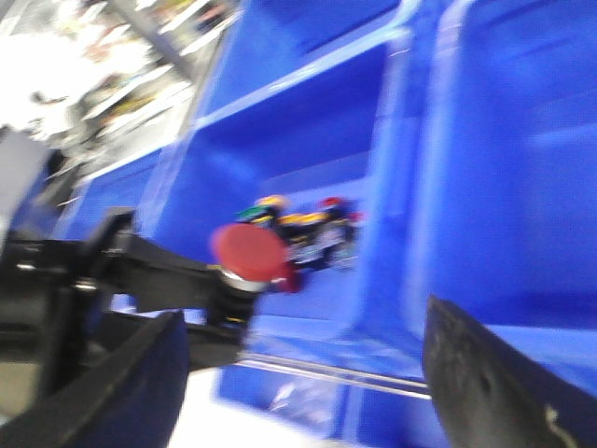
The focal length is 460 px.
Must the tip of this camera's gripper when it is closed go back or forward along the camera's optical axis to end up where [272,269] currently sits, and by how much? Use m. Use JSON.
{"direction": "forward", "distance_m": 0.107}

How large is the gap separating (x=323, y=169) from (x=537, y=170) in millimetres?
331

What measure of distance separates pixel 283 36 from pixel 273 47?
0.133 ft

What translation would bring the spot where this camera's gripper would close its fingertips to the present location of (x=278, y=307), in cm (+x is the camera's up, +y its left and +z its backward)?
(-10.2, 2.7, -53.6)

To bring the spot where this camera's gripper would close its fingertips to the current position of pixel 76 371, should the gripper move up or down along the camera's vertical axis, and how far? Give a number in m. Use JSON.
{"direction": "down", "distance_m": 0.044}

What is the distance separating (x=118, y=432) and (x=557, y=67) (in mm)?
504

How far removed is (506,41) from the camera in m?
0.44

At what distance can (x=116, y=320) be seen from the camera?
0.26 m

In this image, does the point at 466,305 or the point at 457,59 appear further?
the point at 457,59

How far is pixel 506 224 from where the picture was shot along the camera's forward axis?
40.2 cm

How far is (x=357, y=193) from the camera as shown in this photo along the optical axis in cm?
64.7

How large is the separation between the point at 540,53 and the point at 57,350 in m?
0.47

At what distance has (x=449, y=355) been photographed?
0.324 feet

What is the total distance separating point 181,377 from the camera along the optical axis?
0.11 meters

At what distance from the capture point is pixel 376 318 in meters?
0.35

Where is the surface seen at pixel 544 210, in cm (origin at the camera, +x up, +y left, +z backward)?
(0.3, -23.9, -44.5)

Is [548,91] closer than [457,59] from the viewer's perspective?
No

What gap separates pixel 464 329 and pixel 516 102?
1.446 feet

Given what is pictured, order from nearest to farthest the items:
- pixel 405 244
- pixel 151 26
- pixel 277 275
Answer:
pixel 277 275
pixel 405 244
pixel 151 26

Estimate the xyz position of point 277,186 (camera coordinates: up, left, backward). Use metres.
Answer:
(0.047, 0.031, -0.795)

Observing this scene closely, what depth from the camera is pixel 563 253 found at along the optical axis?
1.362 ft

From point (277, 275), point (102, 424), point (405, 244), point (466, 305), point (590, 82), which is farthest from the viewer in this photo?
point (590, 82)

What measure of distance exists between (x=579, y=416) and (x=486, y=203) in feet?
1.11

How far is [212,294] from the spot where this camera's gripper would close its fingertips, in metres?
0.15

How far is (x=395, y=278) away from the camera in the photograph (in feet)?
1.23

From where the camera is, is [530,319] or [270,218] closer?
[530,319]

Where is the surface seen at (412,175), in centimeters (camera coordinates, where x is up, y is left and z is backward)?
(3.3, -10.3, -40.3)
